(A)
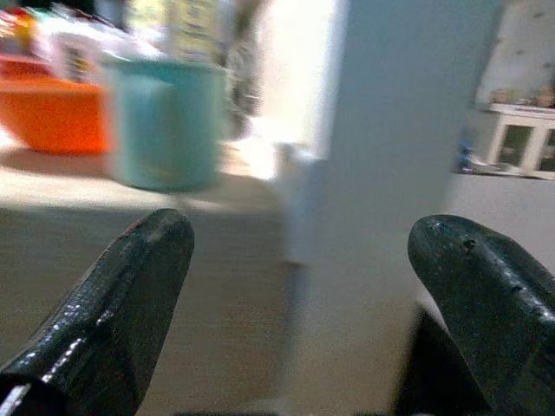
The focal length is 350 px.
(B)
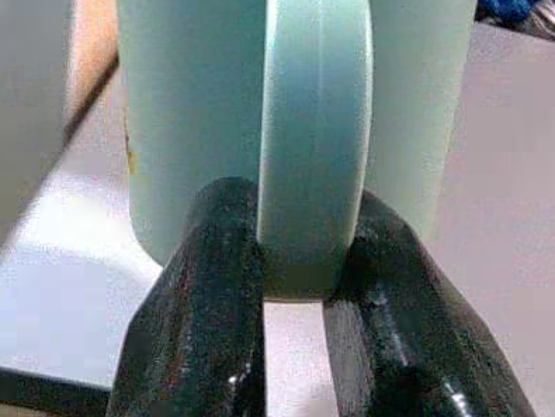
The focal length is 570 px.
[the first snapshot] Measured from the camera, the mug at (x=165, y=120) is 214 mm away.
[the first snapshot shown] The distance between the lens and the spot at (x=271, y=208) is 212 mm.
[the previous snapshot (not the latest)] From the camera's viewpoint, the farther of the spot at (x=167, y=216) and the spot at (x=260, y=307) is the spot at (x=260, y=307).
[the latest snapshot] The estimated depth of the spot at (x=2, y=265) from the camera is 180 mm.
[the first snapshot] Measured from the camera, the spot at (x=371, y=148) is 202 mm away.
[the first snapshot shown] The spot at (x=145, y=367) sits 71 mm from the camera.
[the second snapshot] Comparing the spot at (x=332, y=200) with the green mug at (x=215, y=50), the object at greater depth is the green mug at (x=215, y=50).
